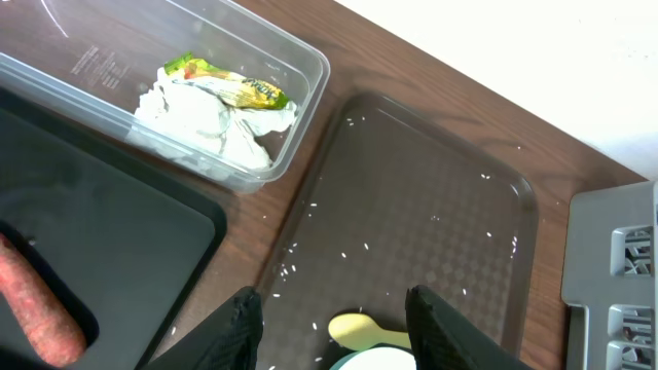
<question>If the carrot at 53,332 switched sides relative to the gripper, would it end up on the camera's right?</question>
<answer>Yes</answer>
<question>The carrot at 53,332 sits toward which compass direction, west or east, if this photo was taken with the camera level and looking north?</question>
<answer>West</answer>
